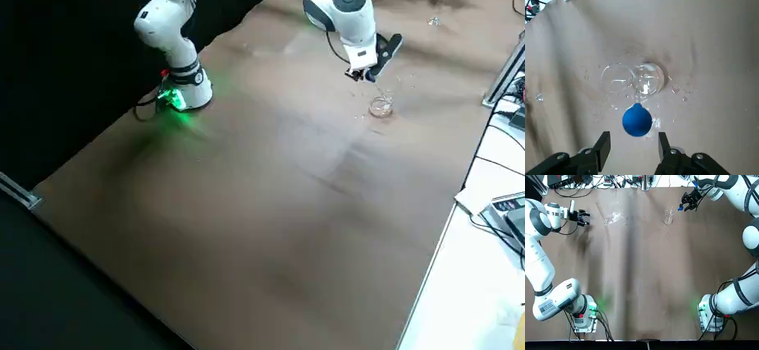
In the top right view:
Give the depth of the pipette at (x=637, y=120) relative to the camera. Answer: 15.3 cm
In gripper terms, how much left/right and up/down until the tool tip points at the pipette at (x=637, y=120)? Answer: right 0.3 cm; up 1.9 cm
